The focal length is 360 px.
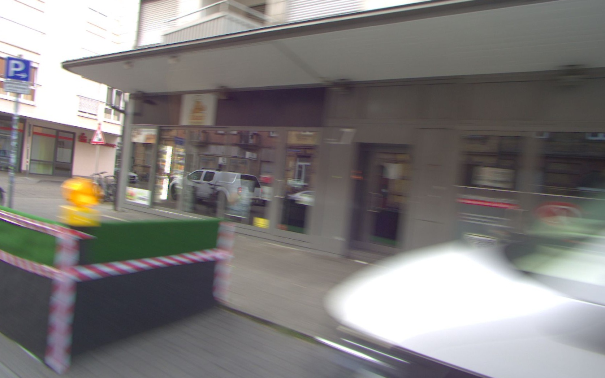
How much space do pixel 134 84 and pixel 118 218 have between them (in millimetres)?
3461

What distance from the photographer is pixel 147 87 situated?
31.9ft

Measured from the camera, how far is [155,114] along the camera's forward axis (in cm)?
1017

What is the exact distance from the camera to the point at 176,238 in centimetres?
766

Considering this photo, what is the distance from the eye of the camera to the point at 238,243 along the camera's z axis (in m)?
7.65

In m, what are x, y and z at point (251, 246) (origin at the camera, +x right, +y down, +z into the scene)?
(-1.10, 1.17, 7.52)

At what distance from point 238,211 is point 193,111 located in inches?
116

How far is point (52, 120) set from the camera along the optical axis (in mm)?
20943

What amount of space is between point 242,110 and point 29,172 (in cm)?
2072

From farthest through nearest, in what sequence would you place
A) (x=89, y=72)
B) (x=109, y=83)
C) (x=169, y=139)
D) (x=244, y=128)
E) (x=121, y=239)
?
(x=169, y=139) > (x=109, y=83) > (x=89, y=72) > (x=244, y=128) > (x=121, y=239)

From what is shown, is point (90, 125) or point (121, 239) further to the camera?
point (90, 125)

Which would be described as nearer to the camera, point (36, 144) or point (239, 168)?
point (239, 168)

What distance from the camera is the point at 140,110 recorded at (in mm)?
10521

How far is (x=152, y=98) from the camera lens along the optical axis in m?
10.3

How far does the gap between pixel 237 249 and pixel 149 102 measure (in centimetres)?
577

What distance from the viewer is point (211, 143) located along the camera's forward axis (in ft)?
44.4

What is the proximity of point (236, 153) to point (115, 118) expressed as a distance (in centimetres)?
1430

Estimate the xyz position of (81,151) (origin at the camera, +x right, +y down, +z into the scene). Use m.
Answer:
(-15.24, -2.47, 24.72)

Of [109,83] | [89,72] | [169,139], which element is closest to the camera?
[89,72]

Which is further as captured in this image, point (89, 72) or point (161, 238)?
point (89, 72)

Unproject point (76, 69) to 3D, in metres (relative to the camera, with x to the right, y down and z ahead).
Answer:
(-5.70, -2.87, 9.08)

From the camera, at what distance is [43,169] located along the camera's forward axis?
23.3 m

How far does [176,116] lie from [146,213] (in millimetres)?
2775
